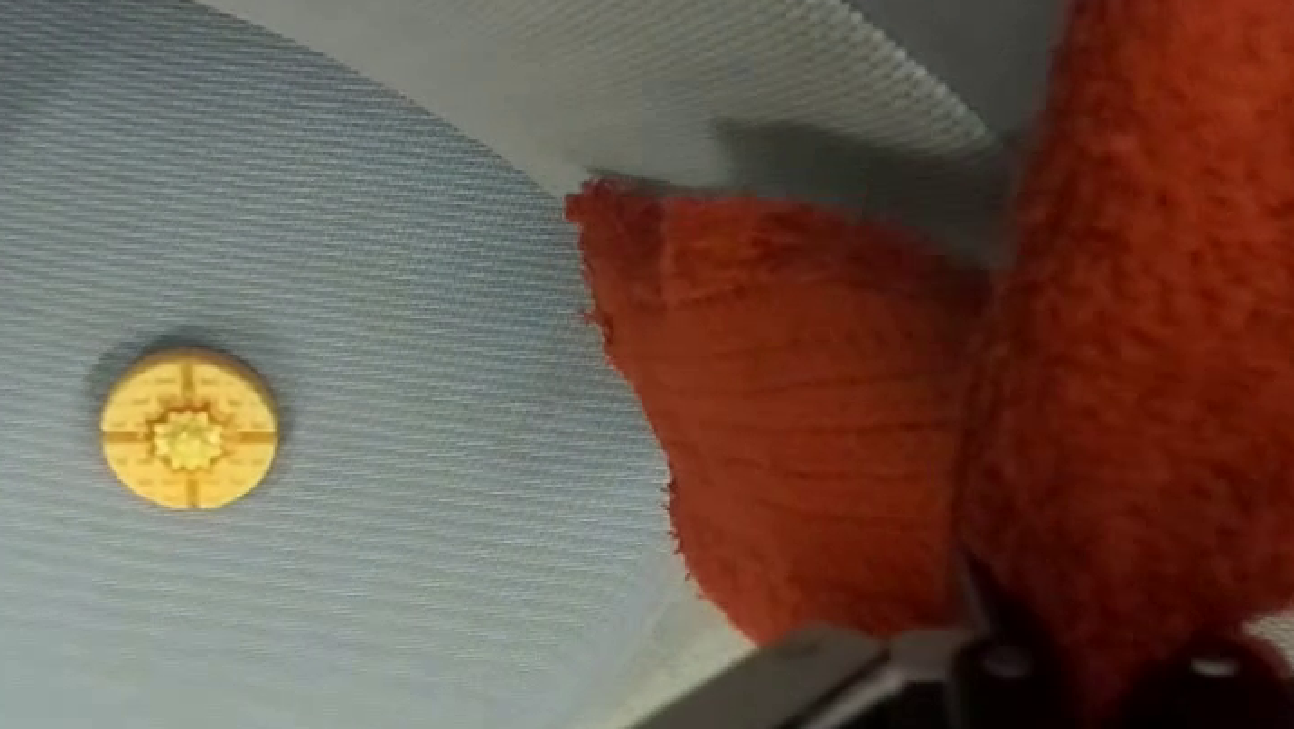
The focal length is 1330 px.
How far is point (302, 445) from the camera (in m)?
0.636
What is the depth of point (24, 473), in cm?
60.9
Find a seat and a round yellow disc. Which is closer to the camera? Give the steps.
Seat: pixel (201, 691), depth ≈ 68.0 cm
Round yellow disc: pixel (190, 431), depth ≈ 60.9 cm
Depths: 60.9 < 68.0
Closer to the camera: round yellow disc
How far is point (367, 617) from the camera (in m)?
0.684
